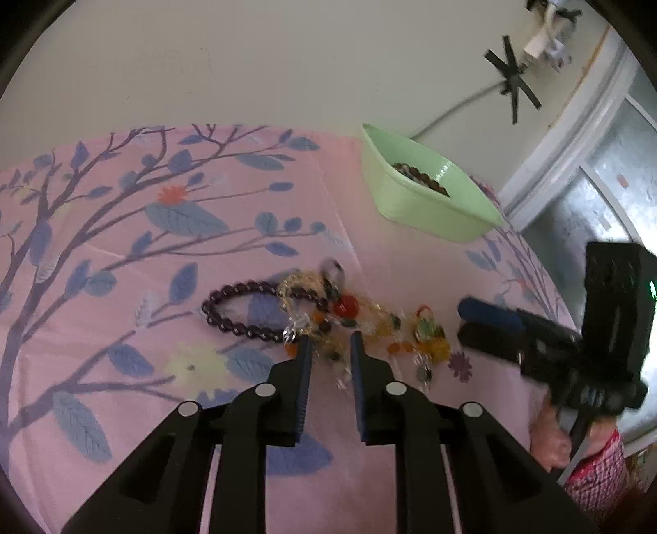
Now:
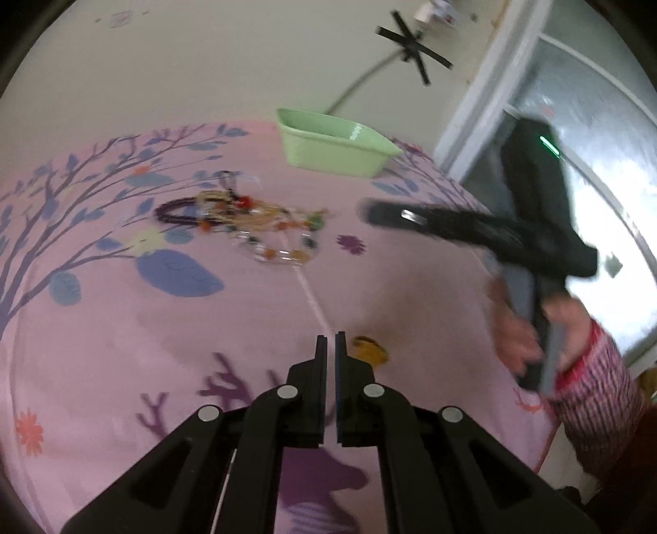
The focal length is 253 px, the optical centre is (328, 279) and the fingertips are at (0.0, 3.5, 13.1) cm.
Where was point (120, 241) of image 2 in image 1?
[149, 361]
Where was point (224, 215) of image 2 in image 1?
[319, 331]
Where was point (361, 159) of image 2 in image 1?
[466, 226]
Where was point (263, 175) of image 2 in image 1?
[350, 230]
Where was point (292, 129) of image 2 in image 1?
[398, 173]
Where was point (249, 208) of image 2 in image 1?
[352, 319]
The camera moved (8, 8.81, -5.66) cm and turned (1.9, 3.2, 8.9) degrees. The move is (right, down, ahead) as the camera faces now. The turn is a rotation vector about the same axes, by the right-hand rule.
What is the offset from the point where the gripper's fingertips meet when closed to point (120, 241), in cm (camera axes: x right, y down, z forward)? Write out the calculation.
Match in image 1: (149, 361)
Lens distortion: too large to triangulate
Depth by eye ≈ 14.9 cm
Right of the camera ≈ -16.7 cm
Down from the camera ≈ -3.0 cm
Offset = (right, down, depth) − fingertips = (-16.7, -3.0, 14.9) − (0.0, 3.5, 13.1) = (-16.7, -6.5, 1.8) cm
Between the fingers? no
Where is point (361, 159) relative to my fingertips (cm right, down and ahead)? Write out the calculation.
Match in image 1: (466, 226)
Lens distortion: too large to triangulate
Depth by eye ≈ 30.4 cm
Right of the camera ≈ 4.4 cm
Down from the camera ≈ -15.9 cm
Offset = (right, down, depth) − fingertips = (4.4, -15.9, 30.4) − (0.0, 3.5, 13.1) = (4.4, -19.4, 17.3) cm
Between the fingers? no
